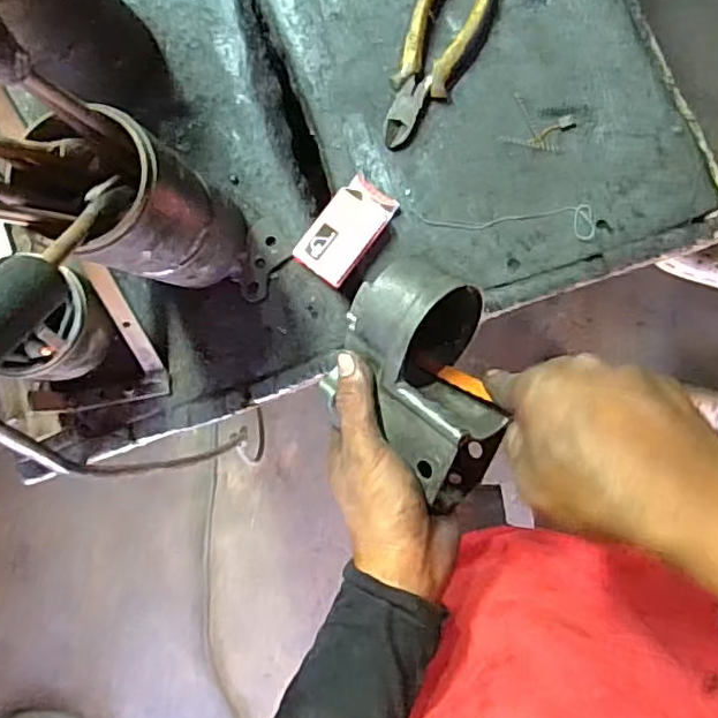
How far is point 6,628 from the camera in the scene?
1.508 metres

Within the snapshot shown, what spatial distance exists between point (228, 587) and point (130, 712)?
0.330m

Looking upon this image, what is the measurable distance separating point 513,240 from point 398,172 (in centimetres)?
10.2

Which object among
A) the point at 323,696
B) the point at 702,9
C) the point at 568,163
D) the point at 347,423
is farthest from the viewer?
the point at 702,9

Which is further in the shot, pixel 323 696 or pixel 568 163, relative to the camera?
pixel 568 163

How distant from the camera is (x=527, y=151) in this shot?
1.585 ft

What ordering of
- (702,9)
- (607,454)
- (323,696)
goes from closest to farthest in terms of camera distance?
(607,454) < (323,696) < (702,9)

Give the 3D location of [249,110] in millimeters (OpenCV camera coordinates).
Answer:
(-87, -201, 497)

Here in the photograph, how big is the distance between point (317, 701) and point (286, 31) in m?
0.458

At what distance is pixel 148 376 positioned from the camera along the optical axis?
50.0 cm

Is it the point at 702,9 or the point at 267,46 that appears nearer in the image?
the point at 267,46

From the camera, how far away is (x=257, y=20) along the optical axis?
1.646 ft

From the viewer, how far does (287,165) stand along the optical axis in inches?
19.78

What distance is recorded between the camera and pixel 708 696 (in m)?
0.347

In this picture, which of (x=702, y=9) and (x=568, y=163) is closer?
(x=568, y=163)

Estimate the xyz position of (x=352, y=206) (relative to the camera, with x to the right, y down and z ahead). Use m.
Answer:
(-0.005, -0.117, 0.477)

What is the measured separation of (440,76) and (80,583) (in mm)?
1382

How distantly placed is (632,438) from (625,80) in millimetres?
313

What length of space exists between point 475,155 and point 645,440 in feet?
0.905

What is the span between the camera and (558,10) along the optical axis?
18.69 inches

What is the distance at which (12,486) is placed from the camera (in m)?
1.471

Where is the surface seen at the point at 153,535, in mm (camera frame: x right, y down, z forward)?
(-432, 357, 1448)

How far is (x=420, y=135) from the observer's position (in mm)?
488
